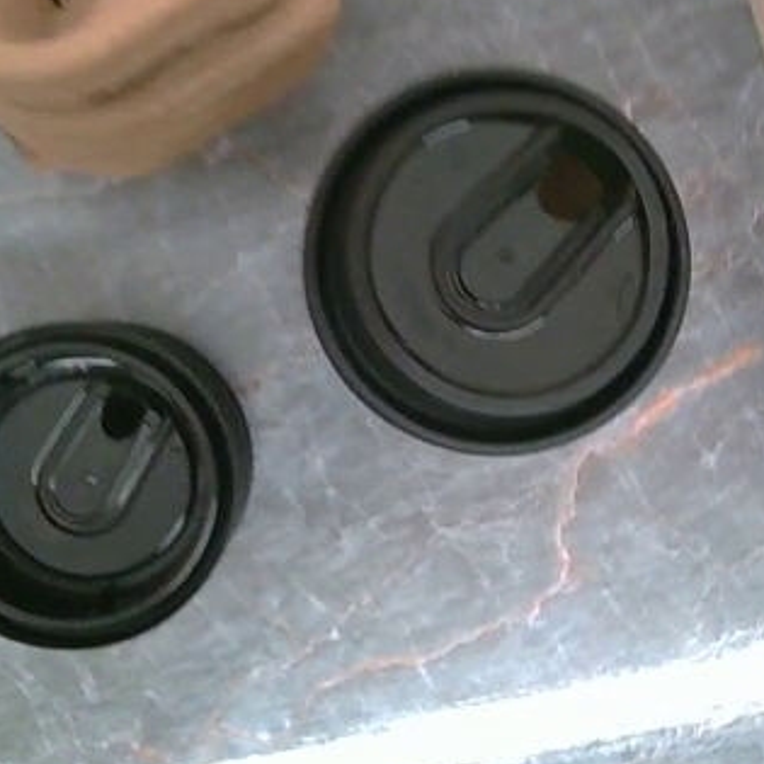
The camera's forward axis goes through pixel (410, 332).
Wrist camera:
Could you estimate the x, y, z coordinates of the black lid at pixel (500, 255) relative to the camera? I'd like them in centimetres, and the axes are x right, y up, z backward.
(2.0, 1.7, -20.8)
